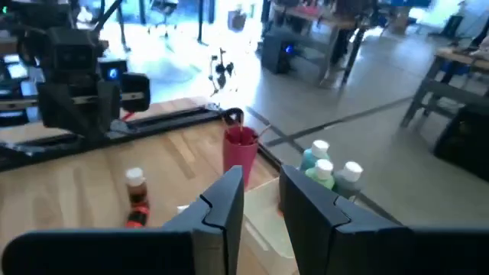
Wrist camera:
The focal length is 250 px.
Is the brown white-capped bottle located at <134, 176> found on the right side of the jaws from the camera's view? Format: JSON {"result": false}
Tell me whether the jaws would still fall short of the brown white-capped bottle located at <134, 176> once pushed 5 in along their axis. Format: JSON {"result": true}
